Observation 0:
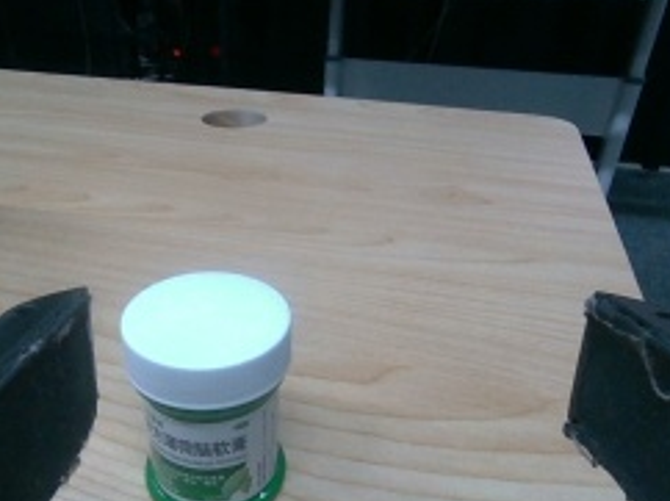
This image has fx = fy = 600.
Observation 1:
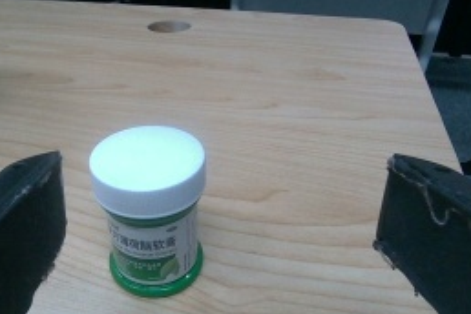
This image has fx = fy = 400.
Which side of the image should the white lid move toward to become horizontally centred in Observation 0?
right
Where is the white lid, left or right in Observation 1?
left
